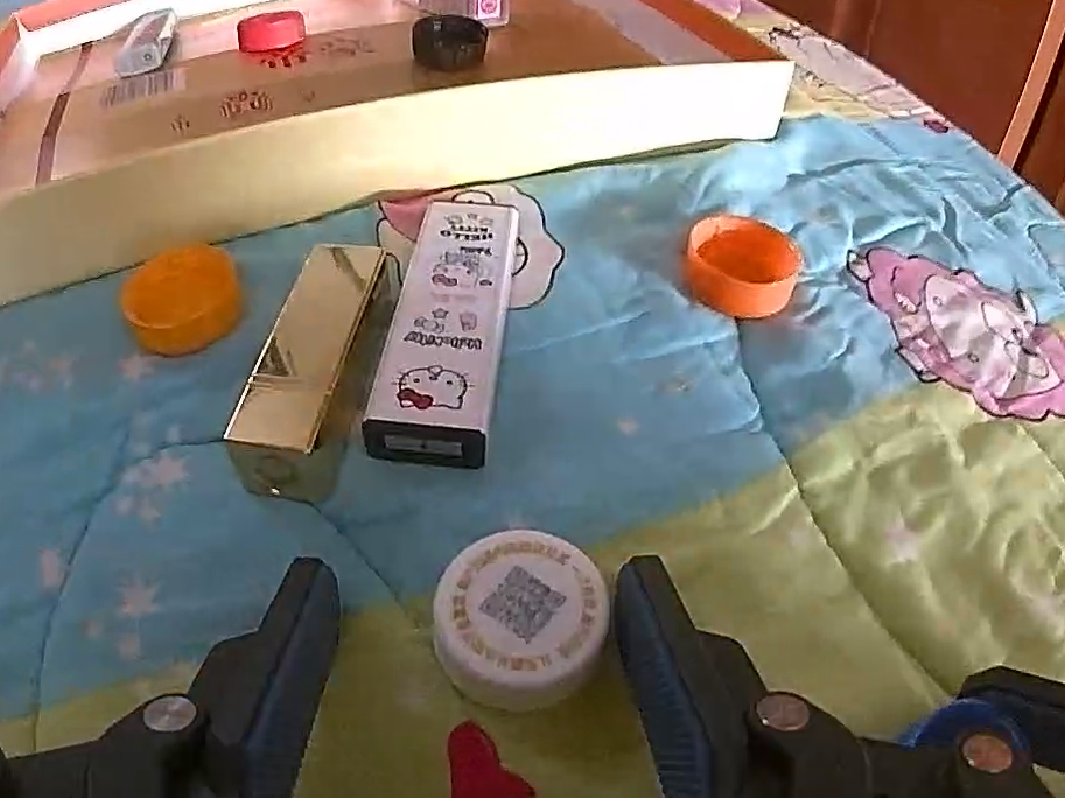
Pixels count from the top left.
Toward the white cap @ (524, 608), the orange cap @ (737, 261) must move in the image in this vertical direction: down.
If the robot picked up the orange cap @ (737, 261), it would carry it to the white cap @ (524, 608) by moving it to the left in the frame.
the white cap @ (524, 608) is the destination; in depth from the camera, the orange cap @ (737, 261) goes closer
